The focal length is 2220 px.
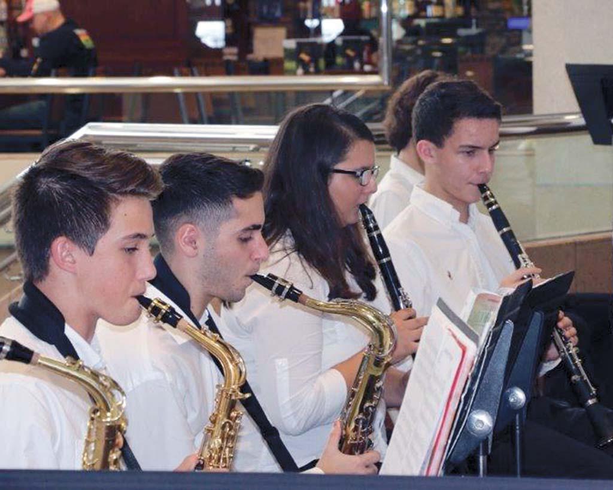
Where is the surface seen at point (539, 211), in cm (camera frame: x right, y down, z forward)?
(113, -16, 1077)

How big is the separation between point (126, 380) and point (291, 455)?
0.99m

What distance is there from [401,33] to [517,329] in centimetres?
1670

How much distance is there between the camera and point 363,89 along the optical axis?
13.2 meters

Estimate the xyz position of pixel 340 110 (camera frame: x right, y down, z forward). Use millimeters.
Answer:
(92, -359, 5918)

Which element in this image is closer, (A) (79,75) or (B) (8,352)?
(B) (8,352)

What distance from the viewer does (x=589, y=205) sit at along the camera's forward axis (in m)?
10.9

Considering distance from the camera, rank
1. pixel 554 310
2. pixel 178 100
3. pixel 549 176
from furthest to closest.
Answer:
pixel 178 100 → pixel 549 176 → pixel 554 310

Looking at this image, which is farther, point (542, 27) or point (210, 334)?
point (542, 27)

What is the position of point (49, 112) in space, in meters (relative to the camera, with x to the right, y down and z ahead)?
(-1.72, -0.89, 14.84)

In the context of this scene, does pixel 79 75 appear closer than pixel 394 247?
No

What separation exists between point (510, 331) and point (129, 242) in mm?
716

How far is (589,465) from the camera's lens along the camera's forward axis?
19.6 ft

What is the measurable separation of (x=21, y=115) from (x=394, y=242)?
9.01 m

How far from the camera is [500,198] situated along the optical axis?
10492 millimetres

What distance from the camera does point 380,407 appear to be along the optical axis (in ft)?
18.5

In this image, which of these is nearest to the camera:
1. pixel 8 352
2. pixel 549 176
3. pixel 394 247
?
pixel 8 352

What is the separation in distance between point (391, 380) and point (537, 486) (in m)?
4.05

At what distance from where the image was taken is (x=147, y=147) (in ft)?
30.5

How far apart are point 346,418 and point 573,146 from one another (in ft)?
19.5

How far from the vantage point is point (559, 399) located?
7598mm

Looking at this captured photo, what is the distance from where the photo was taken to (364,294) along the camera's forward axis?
5941 mm

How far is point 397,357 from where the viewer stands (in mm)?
5367
